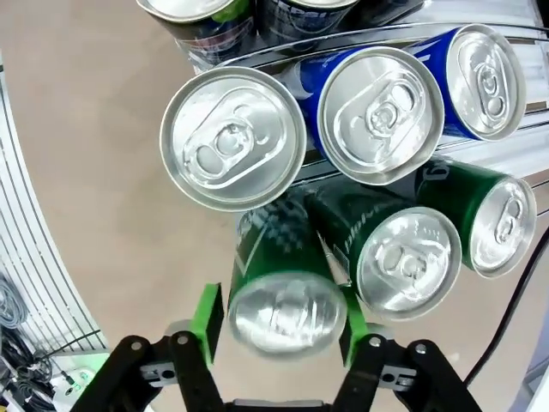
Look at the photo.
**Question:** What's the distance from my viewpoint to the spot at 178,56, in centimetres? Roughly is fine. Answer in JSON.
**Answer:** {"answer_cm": 22}

